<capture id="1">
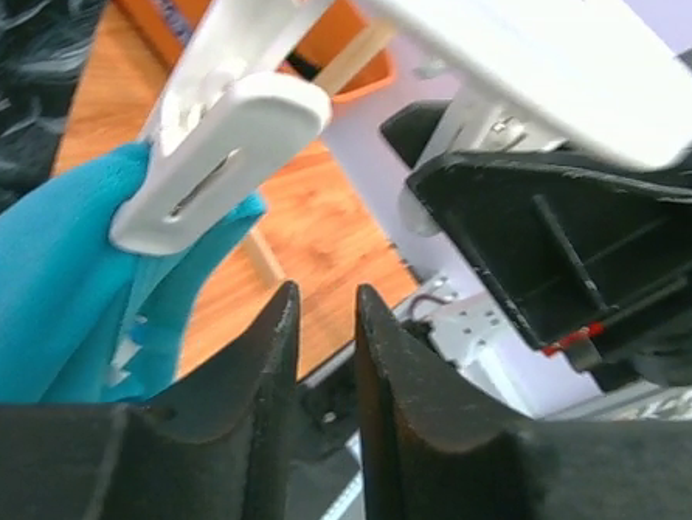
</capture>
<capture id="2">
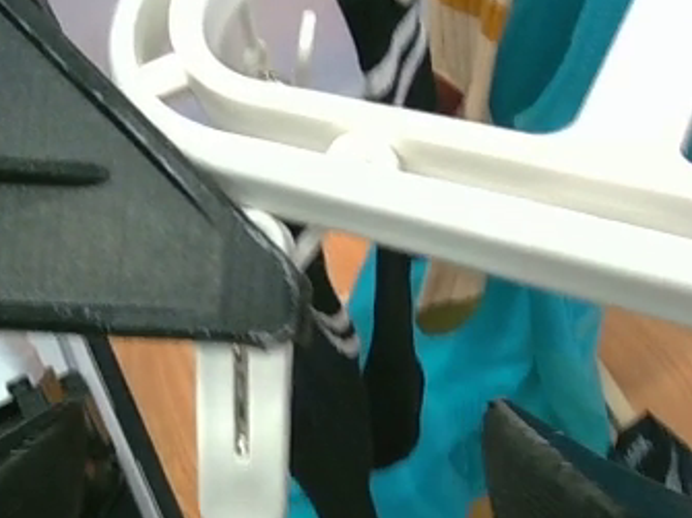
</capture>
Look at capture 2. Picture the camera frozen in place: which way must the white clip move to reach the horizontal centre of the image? right
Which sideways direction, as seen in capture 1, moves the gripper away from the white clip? right
